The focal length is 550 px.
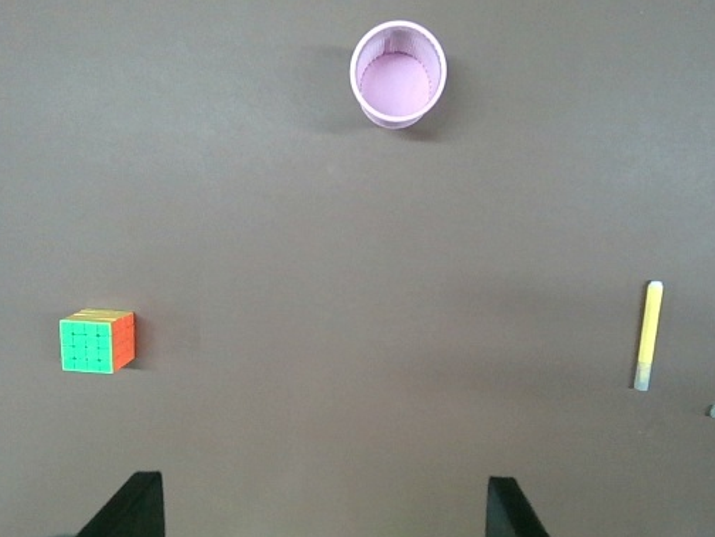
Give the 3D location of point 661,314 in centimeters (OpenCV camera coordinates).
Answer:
(35.8, 5.5, 64.0)

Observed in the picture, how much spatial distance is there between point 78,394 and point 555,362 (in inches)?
23.36

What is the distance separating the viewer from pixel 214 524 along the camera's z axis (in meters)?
0.704

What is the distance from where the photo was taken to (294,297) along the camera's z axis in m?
0.656

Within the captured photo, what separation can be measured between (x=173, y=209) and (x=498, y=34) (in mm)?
412

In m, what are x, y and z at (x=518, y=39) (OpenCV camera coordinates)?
(0.173, -0.246, 0.603)

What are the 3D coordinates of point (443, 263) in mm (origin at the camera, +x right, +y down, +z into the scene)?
(100, -5, 642)

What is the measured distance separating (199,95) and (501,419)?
52.1cm

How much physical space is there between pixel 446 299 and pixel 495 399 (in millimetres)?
141

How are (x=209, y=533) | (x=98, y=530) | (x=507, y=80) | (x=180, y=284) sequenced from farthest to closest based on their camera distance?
(x=209, y=533)
(x=180, y=284)
(x=507, y=80)
(x=98, y=530)

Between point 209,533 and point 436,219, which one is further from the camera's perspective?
point 209,533

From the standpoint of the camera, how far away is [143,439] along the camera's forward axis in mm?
691

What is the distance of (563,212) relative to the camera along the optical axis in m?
0.628

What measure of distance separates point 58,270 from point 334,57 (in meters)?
0.411

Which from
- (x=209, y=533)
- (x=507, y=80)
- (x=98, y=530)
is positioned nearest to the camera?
(x=98, y=530)

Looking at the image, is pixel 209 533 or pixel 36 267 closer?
pixel 36 267

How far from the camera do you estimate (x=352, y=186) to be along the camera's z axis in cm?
63.4

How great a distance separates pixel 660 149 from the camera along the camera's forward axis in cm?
61.4

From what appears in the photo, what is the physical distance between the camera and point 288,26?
2.007ft

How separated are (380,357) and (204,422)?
9.38 inches

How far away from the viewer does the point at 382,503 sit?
2.264ft

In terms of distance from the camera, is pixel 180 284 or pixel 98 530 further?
pixel 180 284

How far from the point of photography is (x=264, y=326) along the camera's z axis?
66.2 cm
